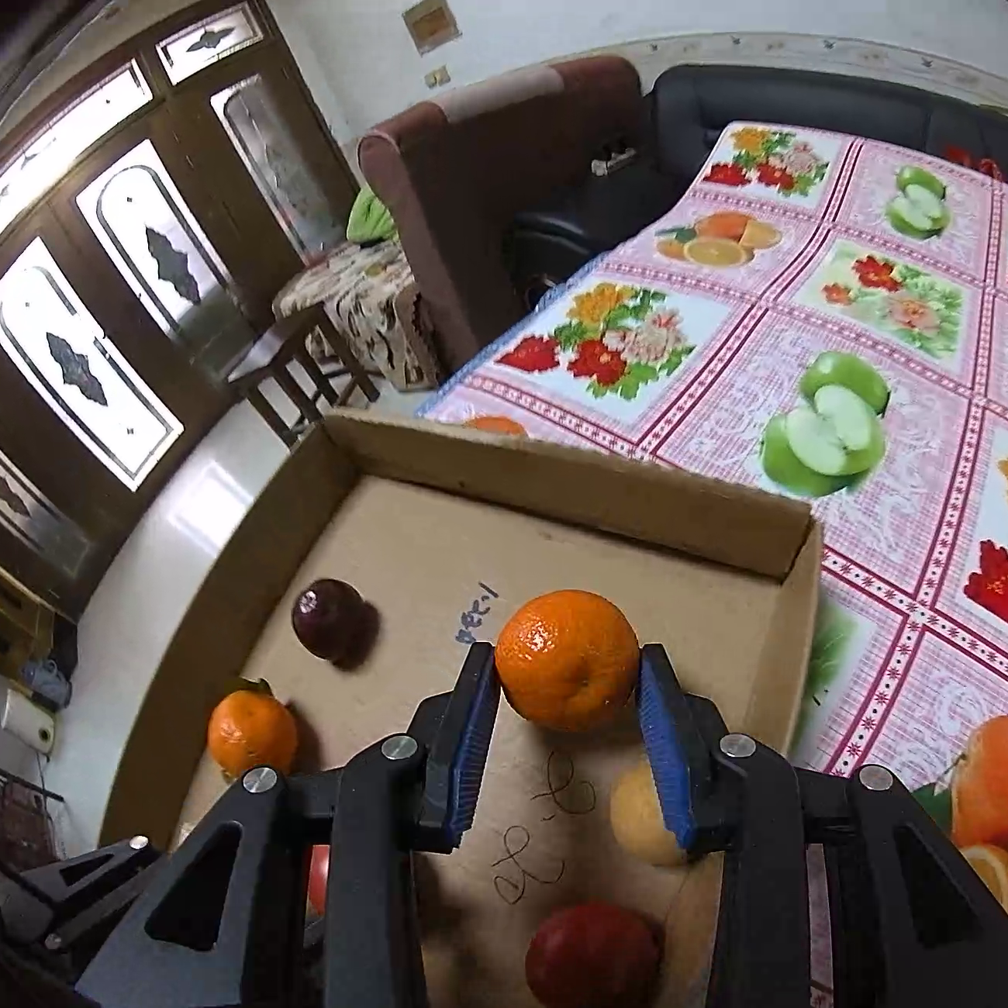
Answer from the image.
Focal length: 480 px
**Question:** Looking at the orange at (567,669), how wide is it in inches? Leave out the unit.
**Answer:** 1.4

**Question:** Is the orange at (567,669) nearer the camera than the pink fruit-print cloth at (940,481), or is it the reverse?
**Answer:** orange

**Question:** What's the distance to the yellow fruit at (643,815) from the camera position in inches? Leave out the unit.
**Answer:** 3.9

